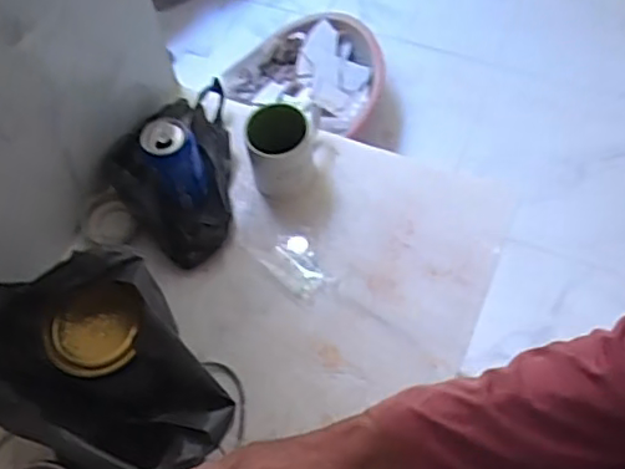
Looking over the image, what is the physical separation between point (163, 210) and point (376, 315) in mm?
280

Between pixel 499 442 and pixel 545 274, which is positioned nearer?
pixel 499 442

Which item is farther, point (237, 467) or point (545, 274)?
point (545, 274)

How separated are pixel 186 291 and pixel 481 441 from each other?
1.634 feet

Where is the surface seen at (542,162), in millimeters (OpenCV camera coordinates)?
(563, -177, 1751)

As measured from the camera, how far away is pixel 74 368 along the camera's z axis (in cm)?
69.0

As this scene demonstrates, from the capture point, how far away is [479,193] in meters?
1.735

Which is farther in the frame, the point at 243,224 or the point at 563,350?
the point at 243,224

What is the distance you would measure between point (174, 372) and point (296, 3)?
167.5 cm

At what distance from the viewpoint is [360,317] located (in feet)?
2.696

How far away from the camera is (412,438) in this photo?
418 millimetres

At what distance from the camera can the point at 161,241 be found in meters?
0.846

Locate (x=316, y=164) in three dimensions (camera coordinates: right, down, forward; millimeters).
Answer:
(5, -91, 920)

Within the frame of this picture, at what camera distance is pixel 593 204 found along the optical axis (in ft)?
5.621

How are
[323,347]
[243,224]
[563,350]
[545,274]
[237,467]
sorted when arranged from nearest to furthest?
1. [237,467]
2. [563,350]
3. [323,347]
4. [243,224]
5. [545,274]

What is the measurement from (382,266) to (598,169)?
1.103m

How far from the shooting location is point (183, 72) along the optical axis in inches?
82.75

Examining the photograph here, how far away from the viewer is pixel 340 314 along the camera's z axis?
2.708ft

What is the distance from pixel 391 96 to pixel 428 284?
3.892 feet

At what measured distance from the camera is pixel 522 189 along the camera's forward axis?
5.643 feet

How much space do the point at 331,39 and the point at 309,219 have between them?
1.034 m

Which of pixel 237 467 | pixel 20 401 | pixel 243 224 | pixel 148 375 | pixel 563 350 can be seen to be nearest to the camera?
pixel 237 467

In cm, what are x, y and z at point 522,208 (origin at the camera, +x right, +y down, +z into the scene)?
(49.8, -6.2, 169.4)
